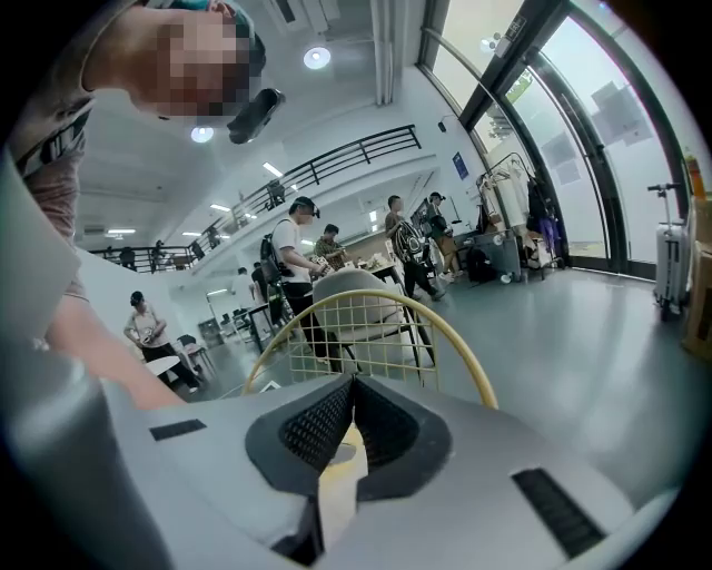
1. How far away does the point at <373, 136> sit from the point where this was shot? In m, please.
about 3.22 metres
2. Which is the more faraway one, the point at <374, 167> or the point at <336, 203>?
the point at <336, 203>
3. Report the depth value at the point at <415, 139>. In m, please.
about 3.24 metres
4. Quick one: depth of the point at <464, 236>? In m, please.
about 2.78 metres
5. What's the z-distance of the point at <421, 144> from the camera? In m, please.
about 3.32 metres
